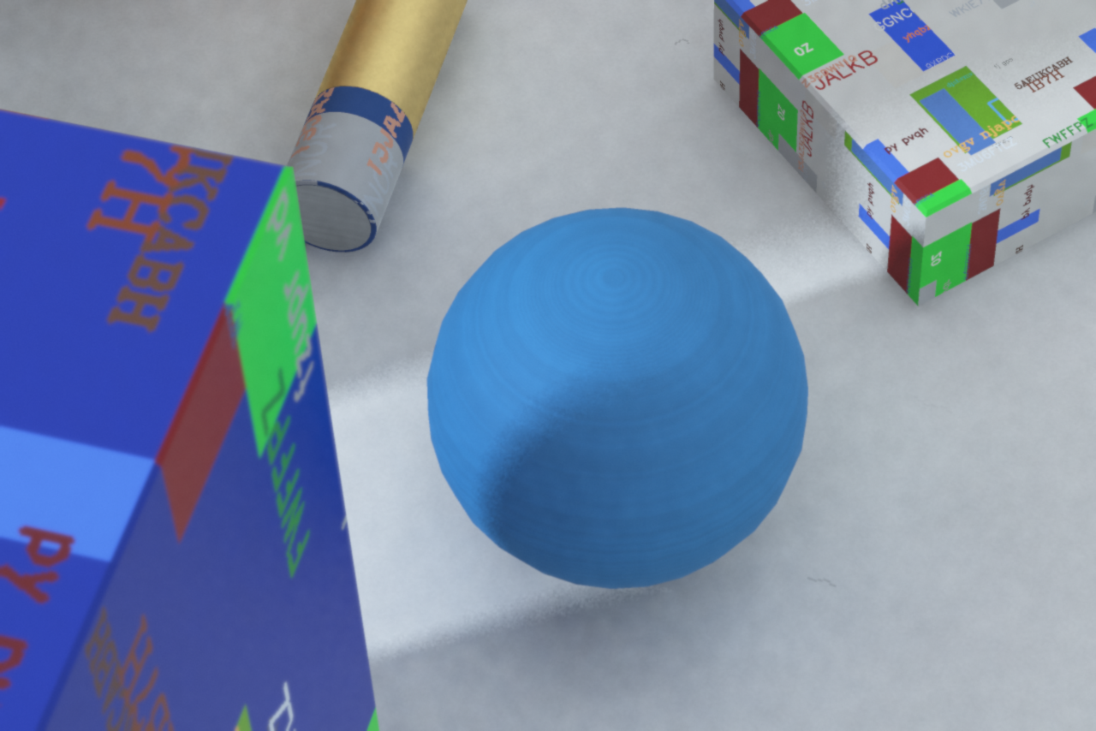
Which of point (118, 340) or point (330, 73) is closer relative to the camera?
point (118, 340)

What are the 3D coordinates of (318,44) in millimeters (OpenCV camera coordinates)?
(-47, -66, 661)

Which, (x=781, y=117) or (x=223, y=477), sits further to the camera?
(x=781, y=117)

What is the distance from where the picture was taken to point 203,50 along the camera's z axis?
661 mm

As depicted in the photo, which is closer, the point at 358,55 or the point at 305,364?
the point at 305,364

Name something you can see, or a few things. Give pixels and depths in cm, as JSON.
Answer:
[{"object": "ball", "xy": [617, 397], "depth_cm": 52.8}]

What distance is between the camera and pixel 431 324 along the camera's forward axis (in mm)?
615

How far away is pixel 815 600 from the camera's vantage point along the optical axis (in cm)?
57.4

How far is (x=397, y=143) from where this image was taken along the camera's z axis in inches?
24.57

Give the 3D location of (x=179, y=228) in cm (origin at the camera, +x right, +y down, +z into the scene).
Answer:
(-4.7, -1.7, 40.5)

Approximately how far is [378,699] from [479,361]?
68mm

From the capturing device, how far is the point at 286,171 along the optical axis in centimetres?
41.1

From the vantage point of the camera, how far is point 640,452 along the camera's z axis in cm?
52.9

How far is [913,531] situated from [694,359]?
0.073 meters

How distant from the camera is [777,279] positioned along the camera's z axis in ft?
2.030

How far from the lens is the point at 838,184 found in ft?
2.031

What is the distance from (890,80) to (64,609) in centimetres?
28.2

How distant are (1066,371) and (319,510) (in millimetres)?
195
